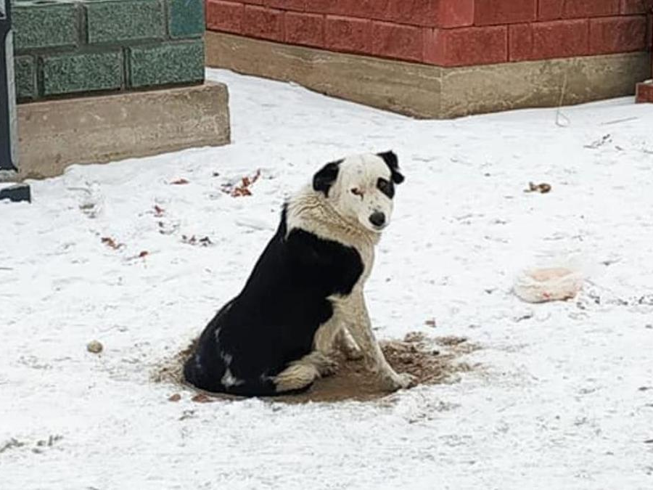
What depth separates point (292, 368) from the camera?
599 centimetres

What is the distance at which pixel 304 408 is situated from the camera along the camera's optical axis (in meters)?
5.87

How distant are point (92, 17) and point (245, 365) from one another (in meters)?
4.78

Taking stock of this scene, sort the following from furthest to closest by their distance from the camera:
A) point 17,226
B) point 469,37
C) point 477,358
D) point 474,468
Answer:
point 469,37, point 17,226, point 477,358, point 474,468

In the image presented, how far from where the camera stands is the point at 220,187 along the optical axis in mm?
9787

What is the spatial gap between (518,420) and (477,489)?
2.41ft

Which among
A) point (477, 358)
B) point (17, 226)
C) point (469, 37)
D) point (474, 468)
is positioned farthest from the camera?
point (469, 37)

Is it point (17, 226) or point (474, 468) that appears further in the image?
point (17, 226)

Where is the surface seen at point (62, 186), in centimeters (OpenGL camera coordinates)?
(-170, 38, -986)

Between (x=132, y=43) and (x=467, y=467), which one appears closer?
(x=467, y=467)

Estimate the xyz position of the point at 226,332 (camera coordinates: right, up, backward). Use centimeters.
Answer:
(-39, -34, -603)

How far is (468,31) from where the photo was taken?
12.0 metres

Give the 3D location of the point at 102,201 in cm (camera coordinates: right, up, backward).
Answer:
(-137, 27, -941)

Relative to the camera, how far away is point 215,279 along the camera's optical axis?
7.88 meters

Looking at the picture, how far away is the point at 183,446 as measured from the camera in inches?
215

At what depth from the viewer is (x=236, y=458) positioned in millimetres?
5304

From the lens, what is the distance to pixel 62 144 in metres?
10.1

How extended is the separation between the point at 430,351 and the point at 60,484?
2061mm

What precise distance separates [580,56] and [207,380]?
735 centimetres

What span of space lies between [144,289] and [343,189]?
2086mm

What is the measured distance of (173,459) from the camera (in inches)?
209

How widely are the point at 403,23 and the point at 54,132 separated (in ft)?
11.1

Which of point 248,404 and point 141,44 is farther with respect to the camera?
point 141,44
